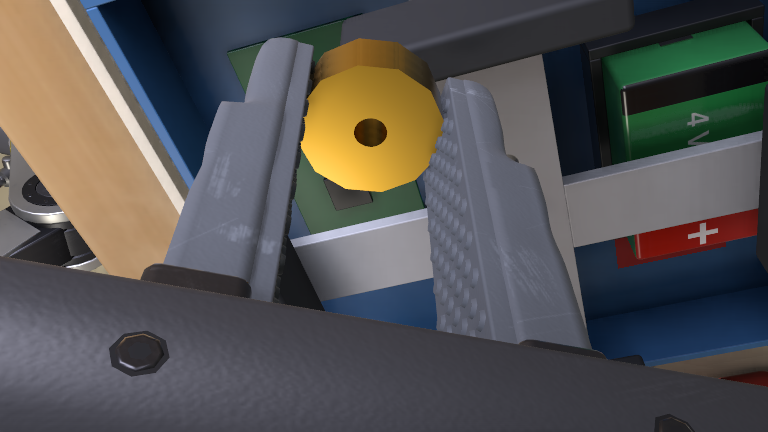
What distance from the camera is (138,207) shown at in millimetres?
341

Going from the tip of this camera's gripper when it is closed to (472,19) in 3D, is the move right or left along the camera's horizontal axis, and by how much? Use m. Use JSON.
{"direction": "right", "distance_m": 0.024}

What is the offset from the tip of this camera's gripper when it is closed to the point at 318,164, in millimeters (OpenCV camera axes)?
(-11, 14, -5)

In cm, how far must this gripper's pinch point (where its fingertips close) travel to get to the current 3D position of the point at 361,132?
0.9

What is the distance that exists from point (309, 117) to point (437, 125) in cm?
2.6

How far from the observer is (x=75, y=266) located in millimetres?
779

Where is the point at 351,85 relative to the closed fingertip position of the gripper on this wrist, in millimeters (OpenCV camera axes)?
(-3, 0, -17)

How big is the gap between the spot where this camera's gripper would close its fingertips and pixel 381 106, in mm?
14

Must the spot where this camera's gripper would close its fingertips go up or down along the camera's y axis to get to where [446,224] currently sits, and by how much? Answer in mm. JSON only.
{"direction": "down", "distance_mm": 26}

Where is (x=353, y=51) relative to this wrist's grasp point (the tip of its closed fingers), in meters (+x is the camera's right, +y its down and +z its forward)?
(-0.003, -0.007, -0.014)

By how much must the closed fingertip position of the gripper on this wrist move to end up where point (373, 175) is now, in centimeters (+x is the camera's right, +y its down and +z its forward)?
(0.1, 1.6, -0.4)

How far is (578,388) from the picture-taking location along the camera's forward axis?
6.8cm

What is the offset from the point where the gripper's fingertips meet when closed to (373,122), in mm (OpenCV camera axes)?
(1, 5, -1)

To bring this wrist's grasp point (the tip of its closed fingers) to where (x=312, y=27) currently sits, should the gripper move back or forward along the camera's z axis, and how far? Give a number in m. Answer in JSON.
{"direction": "forward", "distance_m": 0.088}

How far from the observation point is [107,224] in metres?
0.35

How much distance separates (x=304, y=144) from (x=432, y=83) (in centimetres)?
2.9

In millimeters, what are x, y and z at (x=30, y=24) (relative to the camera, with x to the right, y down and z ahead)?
(-144, -78, 283)

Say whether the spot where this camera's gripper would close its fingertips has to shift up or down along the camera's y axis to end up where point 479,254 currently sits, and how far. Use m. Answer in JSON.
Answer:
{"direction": "down", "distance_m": 0.031}

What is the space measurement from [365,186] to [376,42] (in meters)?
0.03

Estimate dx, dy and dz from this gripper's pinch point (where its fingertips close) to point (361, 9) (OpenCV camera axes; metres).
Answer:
(-0.005, -0.045, 0.085)
